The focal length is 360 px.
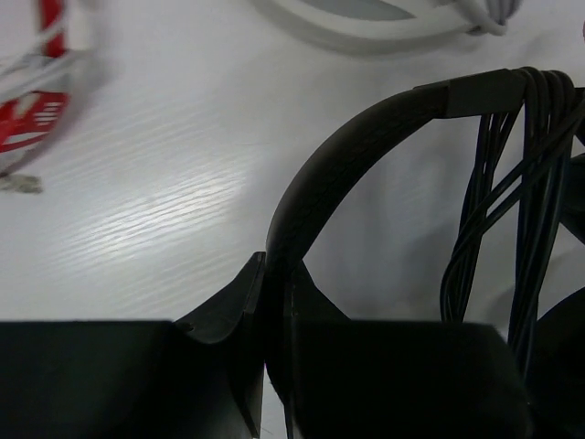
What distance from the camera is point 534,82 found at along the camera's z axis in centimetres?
9.8

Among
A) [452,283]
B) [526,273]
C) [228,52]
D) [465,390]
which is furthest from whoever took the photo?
[228,52]

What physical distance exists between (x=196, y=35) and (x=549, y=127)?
159 mm

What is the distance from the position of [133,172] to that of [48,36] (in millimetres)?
68

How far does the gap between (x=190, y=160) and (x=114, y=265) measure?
0.072 meters

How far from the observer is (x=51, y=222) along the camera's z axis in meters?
0.190

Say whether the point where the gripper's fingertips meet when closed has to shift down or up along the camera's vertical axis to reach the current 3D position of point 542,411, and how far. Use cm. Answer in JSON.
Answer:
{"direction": "down", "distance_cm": 6.0}

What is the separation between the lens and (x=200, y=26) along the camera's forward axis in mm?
178

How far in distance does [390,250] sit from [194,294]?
0.113 meters

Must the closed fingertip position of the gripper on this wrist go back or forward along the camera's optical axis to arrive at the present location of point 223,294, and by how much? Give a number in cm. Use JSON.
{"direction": "back", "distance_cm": 5.1}

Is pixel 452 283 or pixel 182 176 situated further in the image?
pixel 182 176

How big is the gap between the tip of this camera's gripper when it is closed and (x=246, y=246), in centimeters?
5.3

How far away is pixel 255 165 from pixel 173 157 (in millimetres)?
43

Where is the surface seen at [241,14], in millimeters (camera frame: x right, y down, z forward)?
(-25, -104, 178)

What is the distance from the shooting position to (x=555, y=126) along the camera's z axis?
98mm

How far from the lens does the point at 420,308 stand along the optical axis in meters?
0.210

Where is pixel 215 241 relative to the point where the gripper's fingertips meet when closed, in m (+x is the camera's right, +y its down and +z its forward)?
(-0.036, -0.006, 0.048)

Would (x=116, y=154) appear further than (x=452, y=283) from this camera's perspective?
Yes

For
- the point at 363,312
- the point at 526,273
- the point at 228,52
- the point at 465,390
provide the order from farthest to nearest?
the point at 363,312 > the point at 228,52 > the point at 526,273 > the point at 465,390

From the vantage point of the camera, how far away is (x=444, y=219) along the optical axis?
0.202 metres

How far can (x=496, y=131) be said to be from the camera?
113mm

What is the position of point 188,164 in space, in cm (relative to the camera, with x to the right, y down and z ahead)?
(-5.5, -3.1, 18.9)

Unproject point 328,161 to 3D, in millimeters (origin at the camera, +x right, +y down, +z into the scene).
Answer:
(10, -17, 99)

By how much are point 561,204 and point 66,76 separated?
20.3 centimetres

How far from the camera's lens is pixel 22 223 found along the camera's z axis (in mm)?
190

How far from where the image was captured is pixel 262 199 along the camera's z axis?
0.639 feet

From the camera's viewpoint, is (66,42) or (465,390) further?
(66,42)
